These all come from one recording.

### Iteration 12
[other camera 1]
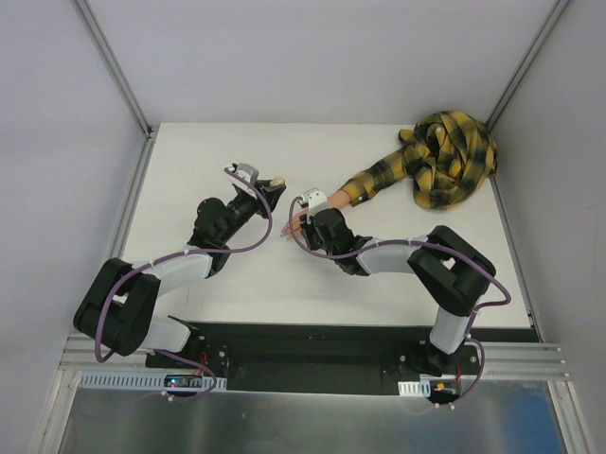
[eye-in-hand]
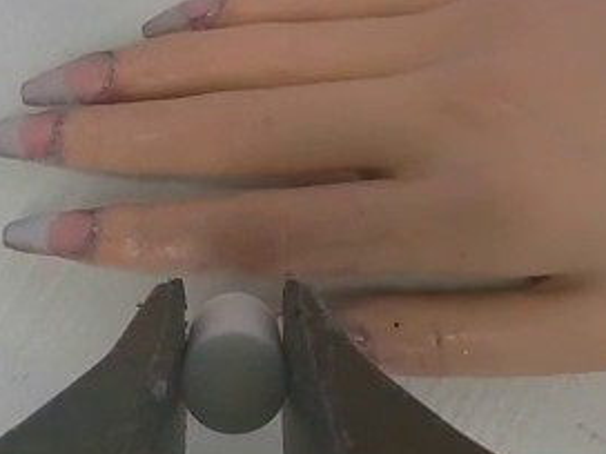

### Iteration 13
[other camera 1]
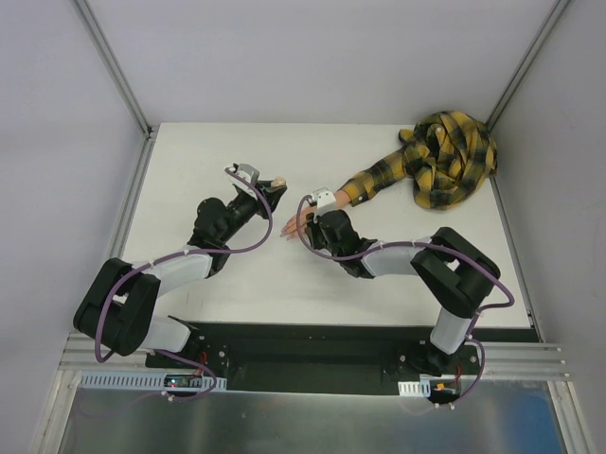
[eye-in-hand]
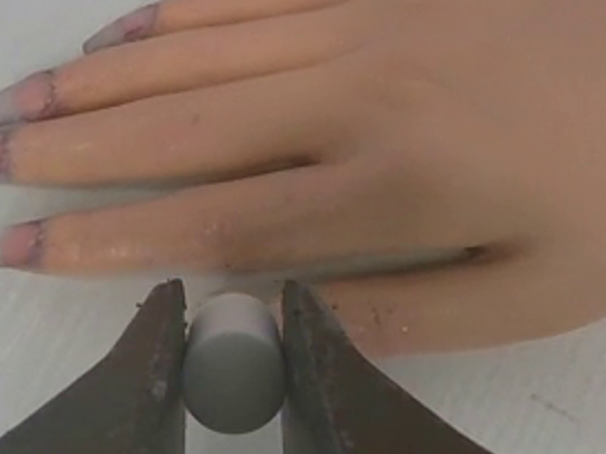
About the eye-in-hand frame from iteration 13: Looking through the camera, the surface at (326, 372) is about 10 cm away.
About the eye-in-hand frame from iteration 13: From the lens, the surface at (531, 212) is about 16 cm away.
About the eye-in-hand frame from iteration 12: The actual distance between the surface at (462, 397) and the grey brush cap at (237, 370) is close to 7 cm.
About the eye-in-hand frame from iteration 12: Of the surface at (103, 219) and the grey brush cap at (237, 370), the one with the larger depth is the surface at (103, 219).
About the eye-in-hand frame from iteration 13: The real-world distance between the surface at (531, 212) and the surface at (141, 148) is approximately 8 cm.
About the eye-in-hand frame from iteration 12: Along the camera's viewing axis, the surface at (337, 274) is 17 cm out.
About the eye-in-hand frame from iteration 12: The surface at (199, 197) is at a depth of 18 cm.
